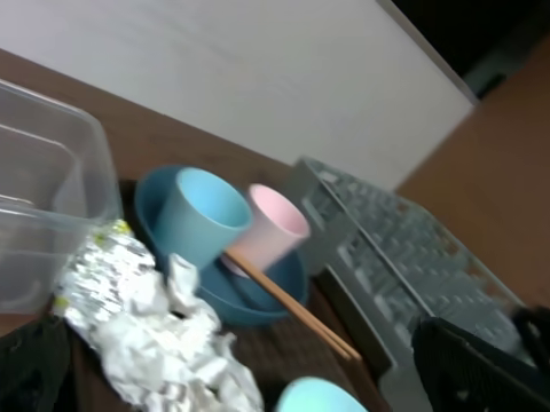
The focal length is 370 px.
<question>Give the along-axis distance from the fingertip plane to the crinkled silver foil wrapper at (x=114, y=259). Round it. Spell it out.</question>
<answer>Six inches</answer>
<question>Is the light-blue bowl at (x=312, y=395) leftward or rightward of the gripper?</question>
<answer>Right</answer>
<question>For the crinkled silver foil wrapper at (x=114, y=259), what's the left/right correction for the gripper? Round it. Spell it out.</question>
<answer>Four inches to the left</answer>
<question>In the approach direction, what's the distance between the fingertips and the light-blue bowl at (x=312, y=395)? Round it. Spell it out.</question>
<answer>Five inches</answer>
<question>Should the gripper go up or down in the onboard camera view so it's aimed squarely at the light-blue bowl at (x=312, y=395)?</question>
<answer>Down</answer>
